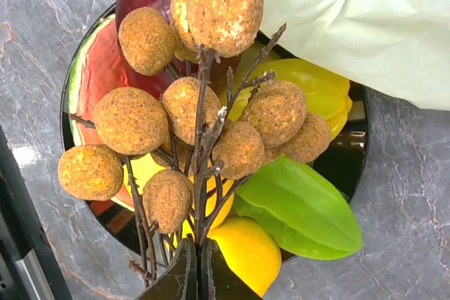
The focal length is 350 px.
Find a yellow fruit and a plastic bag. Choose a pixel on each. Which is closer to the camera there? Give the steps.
Yellow fruit: at (251, 253), depth ≈ 22.5 cm
Plastic bag: at (415, 44), depth ≈ 15.1 cm
Depths: 15.1 < 22.5
Closer to the camera: plastic bag
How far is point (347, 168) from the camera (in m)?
0.243
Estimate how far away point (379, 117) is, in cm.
25.3
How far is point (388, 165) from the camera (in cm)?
26.5
